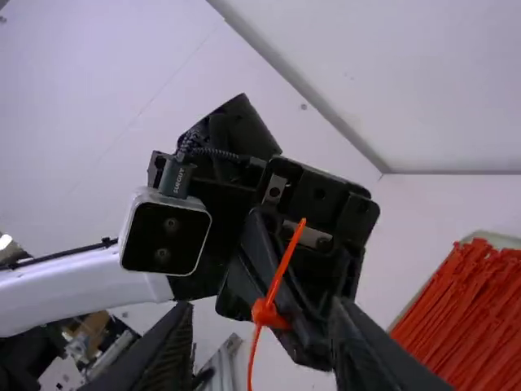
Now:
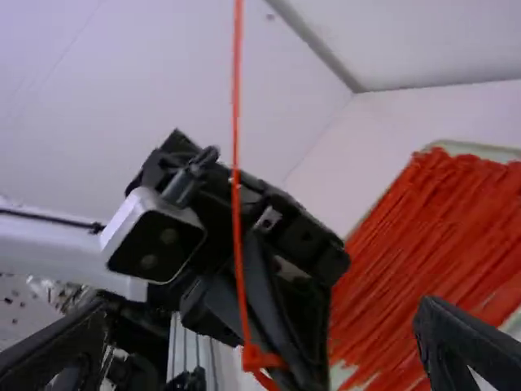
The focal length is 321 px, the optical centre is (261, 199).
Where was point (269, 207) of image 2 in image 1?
moved
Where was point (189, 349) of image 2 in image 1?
out of view
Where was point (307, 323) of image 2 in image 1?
moved
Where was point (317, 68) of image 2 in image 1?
[347, 151]
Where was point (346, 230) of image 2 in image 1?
[388, 320]
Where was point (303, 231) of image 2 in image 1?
moved
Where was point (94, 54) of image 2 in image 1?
[144, 139]
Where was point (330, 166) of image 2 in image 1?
hidden
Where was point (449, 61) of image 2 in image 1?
[481, 153]
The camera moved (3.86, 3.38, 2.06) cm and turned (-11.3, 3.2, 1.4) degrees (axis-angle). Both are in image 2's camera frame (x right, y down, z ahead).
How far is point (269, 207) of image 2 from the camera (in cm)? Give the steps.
In image 1: it moved, so can't triangulate
Estimated depth: about 19.6 cm
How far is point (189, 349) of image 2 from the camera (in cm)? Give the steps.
In image 1: out of view, so can't triangulate
Estimated depth: about 64.2 cm
